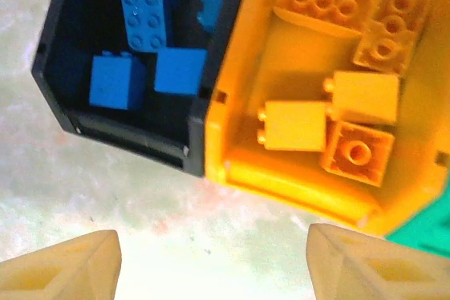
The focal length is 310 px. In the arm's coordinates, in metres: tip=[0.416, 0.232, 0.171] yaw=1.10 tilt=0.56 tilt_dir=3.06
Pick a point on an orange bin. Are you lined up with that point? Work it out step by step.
Orange bin: pixel (269, 167)
Spot straight below the gripper: (252, 186)
Error right in the image: about 0.012 m
Error up in the image: about 0.013 m
Image right, in the arm's axes = (cos(yaw), sin(yaw)) = (cos(1.10), sin(1.10)) = (0.454, 0.891)
Image up, in the arm's axes = (-sin(yaw), cos(yaw)) = (-0.891, 0.454)
Move = error right * image right + error up * image up = 0.012 * (0.454, 0.891) + 0.013 * (-0.891, 0.454) = (-0.006, 0.017) m
Target = tip + move = (0.416, 0.232) + (-0.006, 0.017) = (0.410, 0.249) m
Distance to move = sqrt((-0.006)^2 + 0.017^2) = 0.018 m
Lined up (within 0.02 m)? 0.018 < 0.02, so yes
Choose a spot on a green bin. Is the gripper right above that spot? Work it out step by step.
Green bin: pixel (429, 234)
Spot straight below the gripper: (252, 186)
Error right in the image: about 0.101 m
Error up in the image: about -0.026 m
Image right, in the arm's axes = (cos(yaw), sin(yaw)) = (cos(1.10), sin(1.10)) = (0.454, 0.891)
Image up, in the arm's axes = (-sin(yaw), cos(yaw)) = (-0.891, 0.454)
Move = error right * image right + error up * image up = 0.101 * (0.454, 0.891) + (-0.026) * (-0.891, 0.454) = (0.069, 0.078) m
Target = tip + move = (0.416, 0.232) + (0.069, 0.078) = (0.485, 0.310) m
Distance to move = sqrt(0.069^2 + 0.078^2) = 0.104 m
Lined up (within 0.02 m)? 0.104 >= 0.02, so no
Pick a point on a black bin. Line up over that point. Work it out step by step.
Black bin: pixel (69, 99)
Spot straight below the gripper: (252, 186)
Error right in the image: about -0.130 m
Error up in the image: about 0.064 m
Image right, in the arm's axes = (cos(yaw), sin(yaw)) = (cos(1.10), sin(1.10)) = (0.454, 0.891)
Image up, in the arm's axes = (-sin(yaw), cos(yaw)) = (-0.891, 0.454)
Move = error right * image right + error up * image up = -0.130 * (0.454, 0.891) + 0.064 * (-0.891, 0.454) = (-0.116, -0.087) m
Target = tip + move = (0.416, 0.232) + (-0.116, -0.087) = (0.300, 0.145) m
Distance to move = sqrt((-0.116)^2 + (-0.087)^2) = 0.145 m
Lined up already (within 0.02 m)? 0.145 >= 0.02, so no
